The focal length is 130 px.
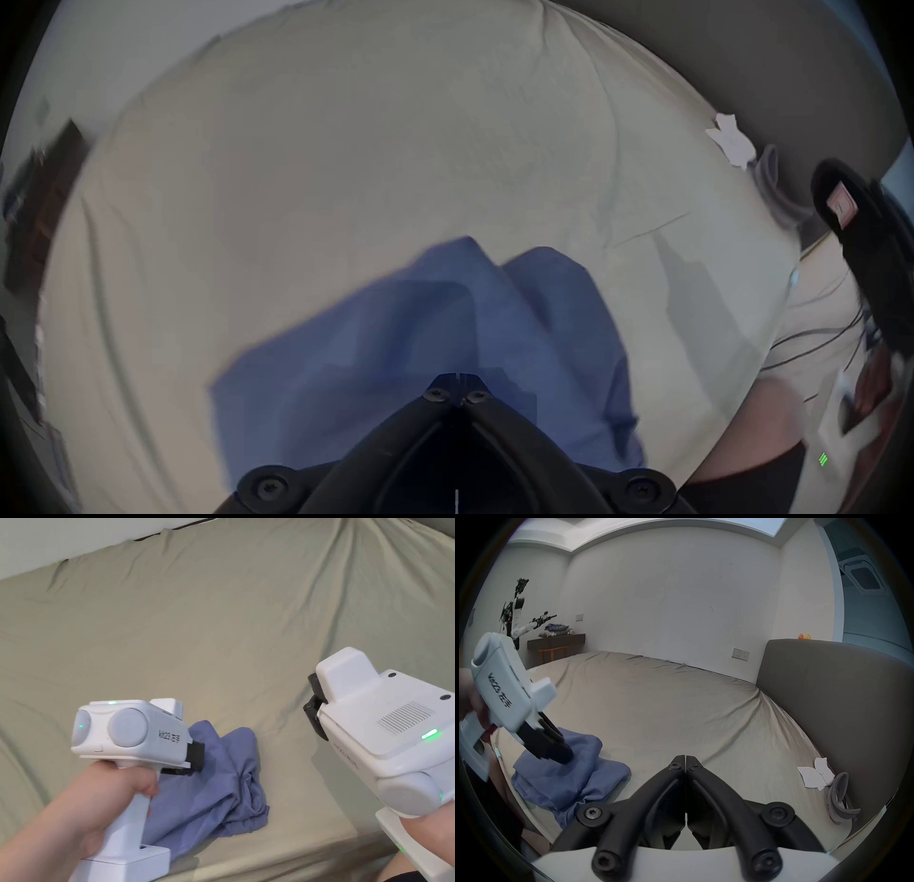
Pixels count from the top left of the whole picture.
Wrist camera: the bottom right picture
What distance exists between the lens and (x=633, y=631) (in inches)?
51.55

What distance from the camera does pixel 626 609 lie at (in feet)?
3.94

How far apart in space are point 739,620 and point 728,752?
1.29 metres

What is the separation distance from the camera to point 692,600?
1.11 metres

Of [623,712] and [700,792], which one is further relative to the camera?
[623,712]

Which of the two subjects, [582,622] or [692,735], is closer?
[692,735]

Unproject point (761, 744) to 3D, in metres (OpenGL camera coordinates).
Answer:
(0.265, -0.153, -0.408)

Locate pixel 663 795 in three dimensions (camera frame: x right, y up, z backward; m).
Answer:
(-0.012, -0.052, -0.061)

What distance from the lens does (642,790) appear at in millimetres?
60

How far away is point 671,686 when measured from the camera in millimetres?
735

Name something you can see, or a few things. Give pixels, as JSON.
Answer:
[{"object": "grey headboard", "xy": [840, 695]}]

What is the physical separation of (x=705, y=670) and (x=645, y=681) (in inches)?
29.49

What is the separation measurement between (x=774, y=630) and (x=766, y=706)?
0.92m

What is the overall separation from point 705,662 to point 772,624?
2.809 feet

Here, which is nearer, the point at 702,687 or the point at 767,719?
the point at 767,719

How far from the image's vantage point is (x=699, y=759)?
12.55 inches

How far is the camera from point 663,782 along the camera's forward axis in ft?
0.23

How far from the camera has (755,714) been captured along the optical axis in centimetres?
61.9
